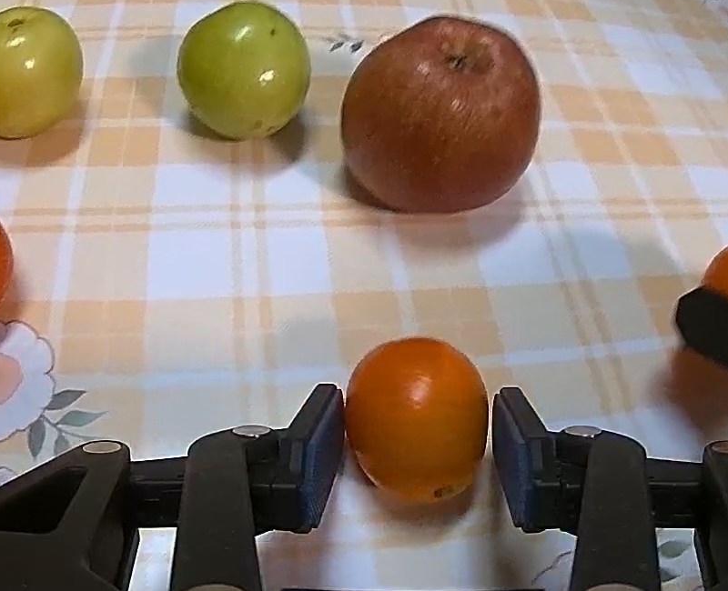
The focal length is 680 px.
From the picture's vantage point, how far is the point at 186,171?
0.739 feet

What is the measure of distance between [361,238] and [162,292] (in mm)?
66

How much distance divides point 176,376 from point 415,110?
10.1 cm

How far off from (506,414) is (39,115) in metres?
0.178

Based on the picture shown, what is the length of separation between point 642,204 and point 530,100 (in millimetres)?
78

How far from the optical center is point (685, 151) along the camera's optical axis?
0.270m

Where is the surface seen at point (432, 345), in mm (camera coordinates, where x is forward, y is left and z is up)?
(154, -15, -12)

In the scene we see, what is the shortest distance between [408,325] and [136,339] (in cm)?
8.0

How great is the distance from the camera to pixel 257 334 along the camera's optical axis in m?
0.195

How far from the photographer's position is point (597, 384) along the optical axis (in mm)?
199

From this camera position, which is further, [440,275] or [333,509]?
[440,275]

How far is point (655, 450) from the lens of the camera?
188 mm

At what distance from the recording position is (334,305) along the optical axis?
0.667 feet

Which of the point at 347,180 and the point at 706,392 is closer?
the point at 706,392

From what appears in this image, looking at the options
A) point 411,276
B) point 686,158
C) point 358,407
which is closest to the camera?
point 358,407

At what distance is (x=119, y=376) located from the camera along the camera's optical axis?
181 mm

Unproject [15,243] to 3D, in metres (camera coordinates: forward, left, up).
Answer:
(0.199, 0.112, 0.015)

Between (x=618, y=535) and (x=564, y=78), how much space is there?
0.835 ft

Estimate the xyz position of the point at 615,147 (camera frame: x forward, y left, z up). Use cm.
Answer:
(26.3, -10.4, 6.0)

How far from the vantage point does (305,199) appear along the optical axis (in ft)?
0.738

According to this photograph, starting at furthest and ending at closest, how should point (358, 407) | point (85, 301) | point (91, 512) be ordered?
point (85, 301) > point (358, 407) > point (91, 512)

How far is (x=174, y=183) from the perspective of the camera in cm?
22.2

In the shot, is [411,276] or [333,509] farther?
[411,276]
